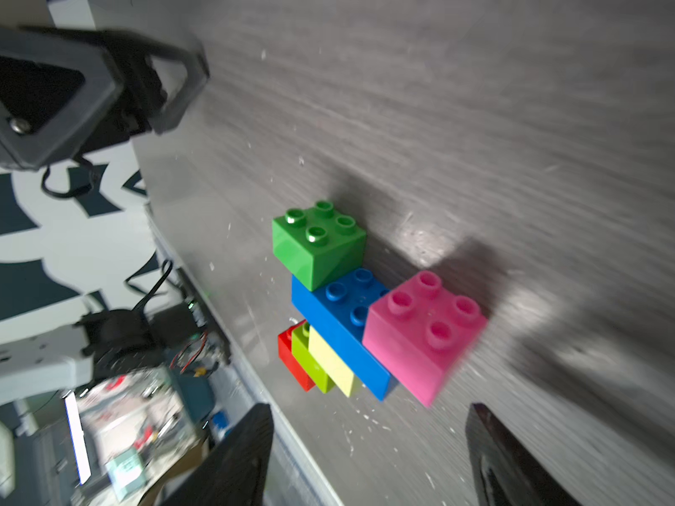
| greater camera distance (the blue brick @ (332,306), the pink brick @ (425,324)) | the blue brick |
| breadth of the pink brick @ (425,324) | 1.3 in |
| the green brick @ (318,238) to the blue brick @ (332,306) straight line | 1.1 in |
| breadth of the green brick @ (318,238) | 1.5 in |
